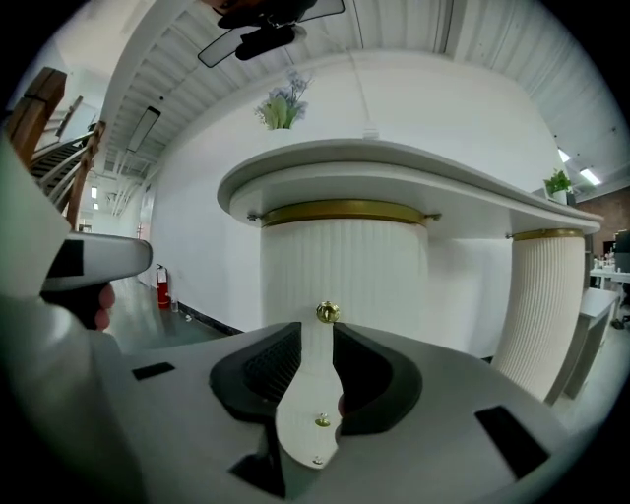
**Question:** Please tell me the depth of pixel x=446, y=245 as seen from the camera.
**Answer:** Close to 21.4 inches.

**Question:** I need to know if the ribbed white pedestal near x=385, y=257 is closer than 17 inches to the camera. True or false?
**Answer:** True.

